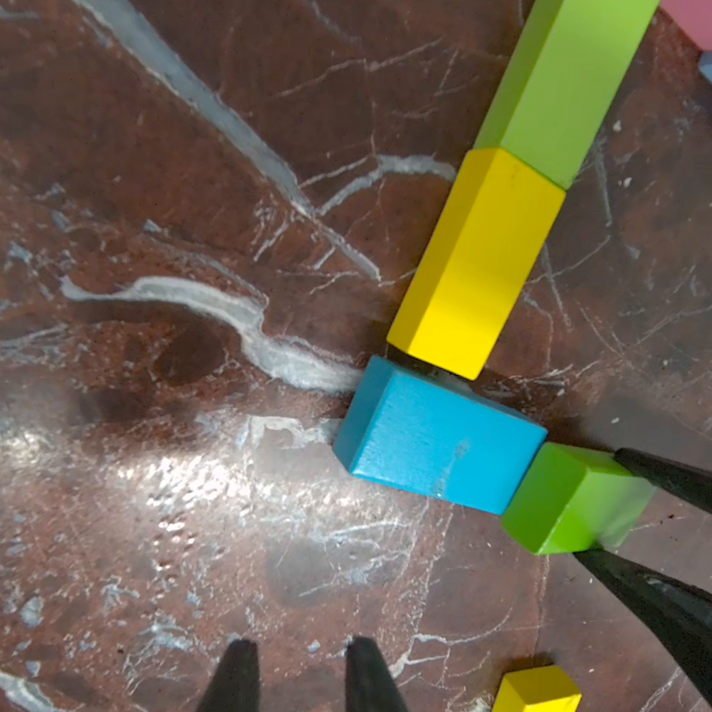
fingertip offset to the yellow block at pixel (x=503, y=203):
right by 49 millimeters, up by 74 millimeters, forward by 63 millimeters
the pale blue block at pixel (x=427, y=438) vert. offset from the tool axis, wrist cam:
up by 18 millimeters
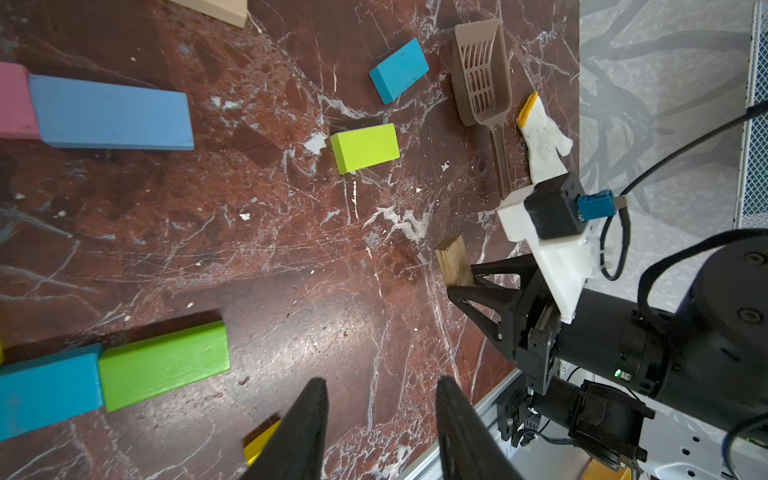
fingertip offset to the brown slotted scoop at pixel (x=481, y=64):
right by 124 millimeters, up by 119 millimeters, forward by 330 millimeters
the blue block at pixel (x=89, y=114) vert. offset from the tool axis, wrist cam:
up by 80 millimeters
